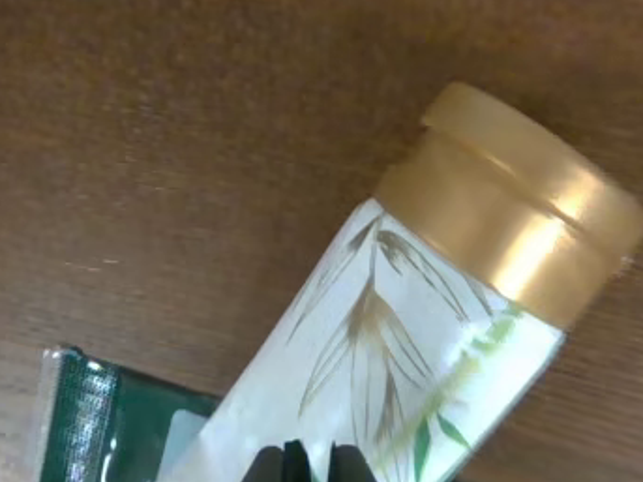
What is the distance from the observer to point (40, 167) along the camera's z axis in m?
0.19

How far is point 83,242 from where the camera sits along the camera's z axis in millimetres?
182

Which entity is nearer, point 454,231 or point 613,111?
point 454,231

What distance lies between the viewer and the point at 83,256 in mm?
182

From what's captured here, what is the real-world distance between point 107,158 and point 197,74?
0.04m

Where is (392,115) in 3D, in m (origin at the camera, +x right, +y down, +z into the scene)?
(0.018, -0.032, 0.159)

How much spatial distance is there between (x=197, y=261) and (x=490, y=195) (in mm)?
88

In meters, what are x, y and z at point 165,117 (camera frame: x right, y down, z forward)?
(-0.045, -0.036, 0.176)

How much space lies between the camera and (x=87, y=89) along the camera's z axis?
183mm

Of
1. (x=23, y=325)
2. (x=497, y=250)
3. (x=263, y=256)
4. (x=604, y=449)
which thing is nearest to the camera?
(x=497, y=250)

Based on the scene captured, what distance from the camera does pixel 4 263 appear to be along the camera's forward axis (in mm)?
190

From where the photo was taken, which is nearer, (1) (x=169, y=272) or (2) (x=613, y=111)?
(2) (x=613, y=111)

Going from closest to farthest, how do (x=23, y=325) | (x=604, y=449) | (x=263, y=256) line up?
1. (x=604, y=449)
2. (x=263, y=256)
3. (x=23, y=325)

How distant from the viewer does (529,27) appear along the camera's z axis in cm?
15.0

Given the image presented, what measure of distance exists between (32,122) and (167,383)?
9.2 cm

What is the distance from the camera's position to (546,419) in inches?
5.82

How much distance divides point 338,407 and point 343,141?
70mm

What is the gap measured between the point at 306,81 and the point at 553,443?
111mm

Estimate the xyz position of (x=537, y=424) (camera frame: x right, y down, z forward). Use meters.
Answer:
(0.052, 0.045, 0.148)

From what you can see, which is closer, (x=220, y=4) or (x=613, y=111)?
(x=613, y=111)

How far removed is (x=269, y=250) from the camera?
167 mm

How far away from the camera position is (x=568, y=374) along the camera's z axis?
0.481 ft

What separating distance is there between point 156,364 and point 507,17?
132 mm
